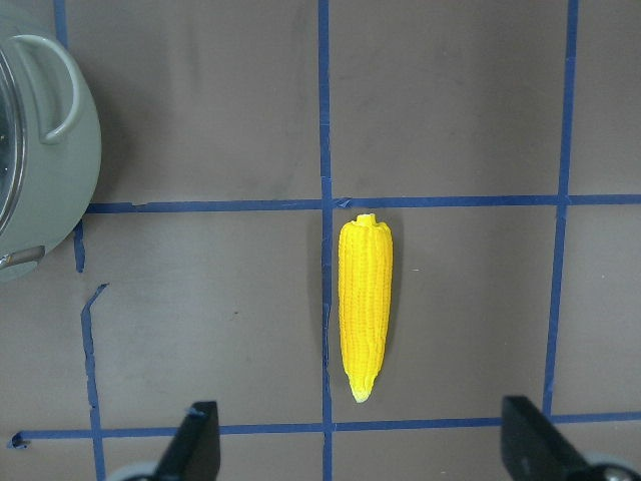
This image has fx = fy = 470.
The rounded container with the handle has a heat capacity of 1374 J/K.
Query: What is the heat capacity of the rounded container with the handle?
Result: Its heat capacity is 1374 J/K.
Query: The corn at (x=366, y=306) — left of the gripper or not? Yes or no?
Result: no
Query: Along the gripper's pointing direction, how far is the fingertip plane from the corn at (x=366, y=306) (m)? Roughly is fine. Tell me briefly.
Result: Something like 0.27 m.
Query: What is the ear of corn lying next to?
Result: It is lying on the flat surface right next to a strip of tape.
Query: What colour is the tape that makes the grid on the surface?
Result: Dark blue
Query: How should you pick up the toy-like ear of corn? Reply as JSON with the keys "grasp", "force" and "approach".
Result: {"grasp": "close the fingers across its narrow width, near the middle", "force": "gentle but firm", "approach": "from straight above"}
